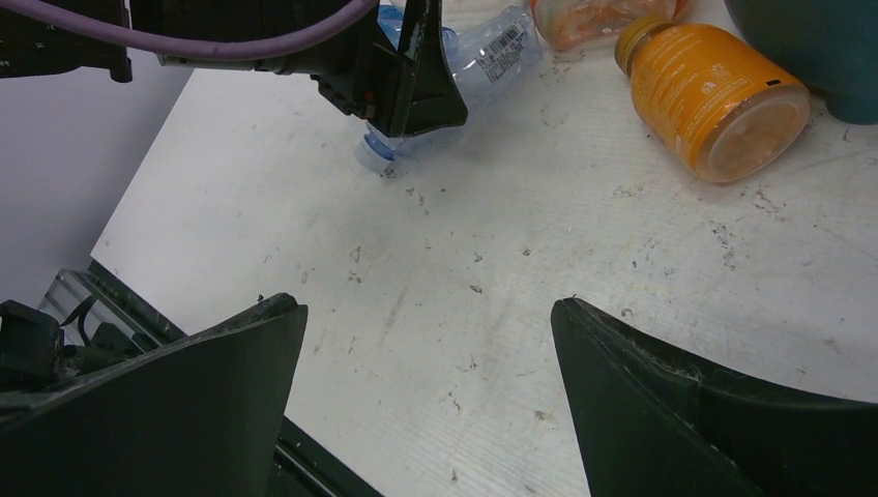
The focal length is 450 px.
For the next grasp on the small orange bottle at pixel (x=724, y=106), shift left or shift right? right
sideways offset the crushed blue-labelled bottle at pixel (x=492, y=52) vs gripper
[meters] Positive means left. -0.052
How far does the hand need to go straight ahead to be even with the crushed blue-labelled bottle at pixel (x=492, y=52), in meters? 0.289
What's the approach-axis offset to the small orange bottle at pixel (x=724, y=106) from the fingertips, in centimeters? 11.6
